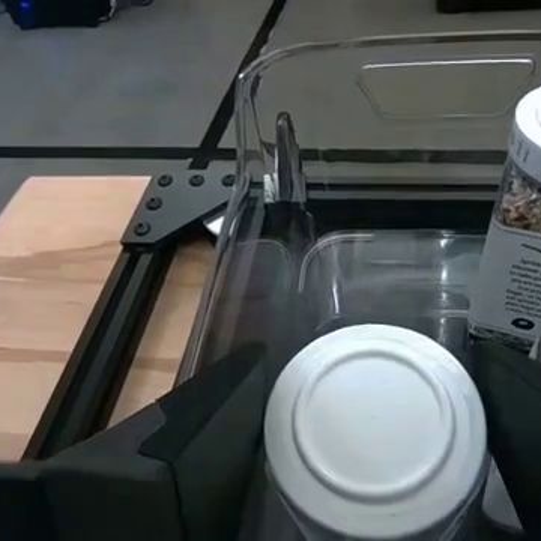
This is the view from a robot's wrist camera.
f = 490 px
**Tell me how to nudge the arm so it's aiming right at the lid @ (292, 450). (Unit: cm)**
left: 1.6 centimetres / down: 0.2 centimetres

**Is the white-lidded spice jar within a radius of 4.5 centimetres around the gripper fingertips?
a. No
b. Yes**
b.

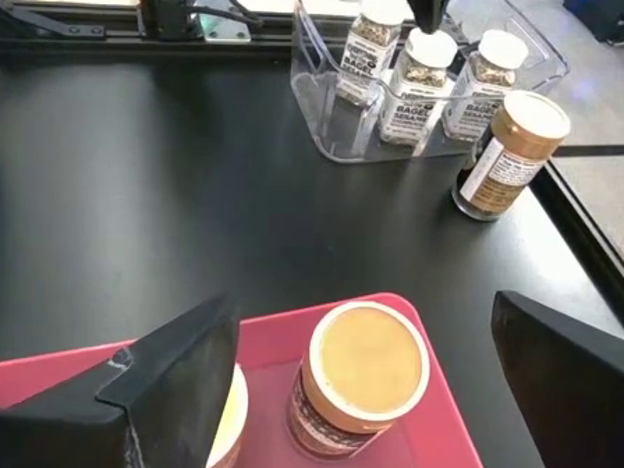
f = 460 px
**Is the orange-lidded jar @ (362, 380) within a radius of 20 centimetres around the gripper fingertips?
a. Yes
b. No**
a.

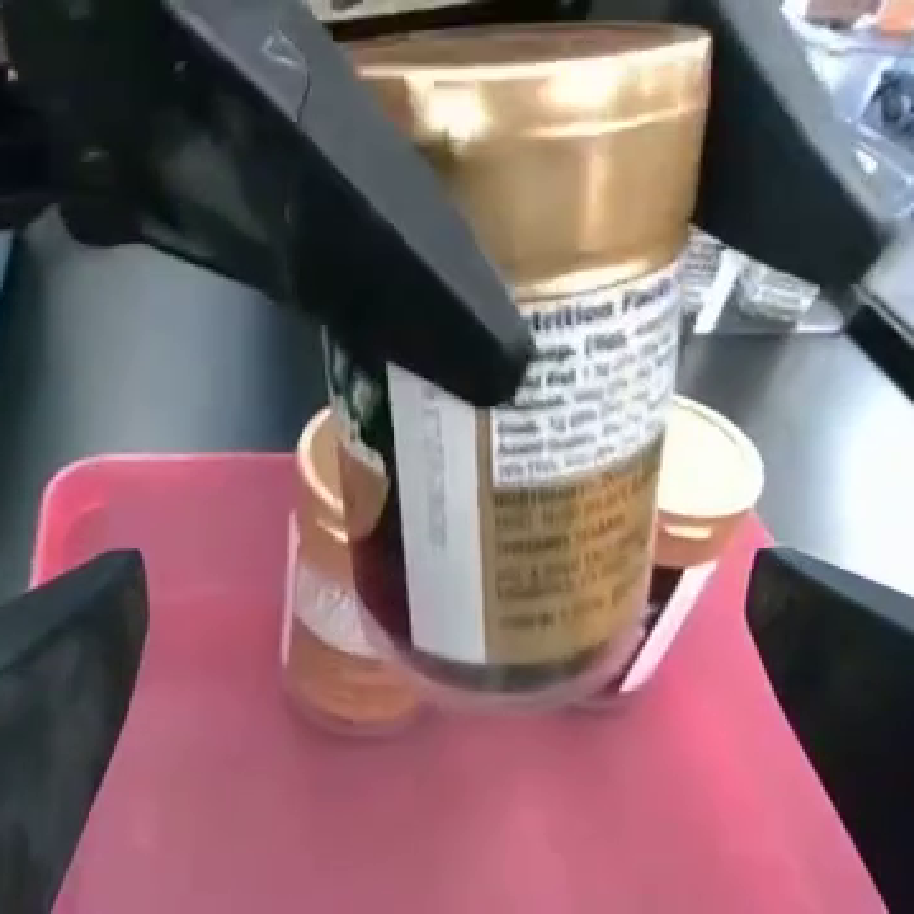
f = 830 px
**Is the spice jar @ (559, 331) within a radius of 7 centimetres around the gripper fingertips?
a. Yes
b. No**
a.

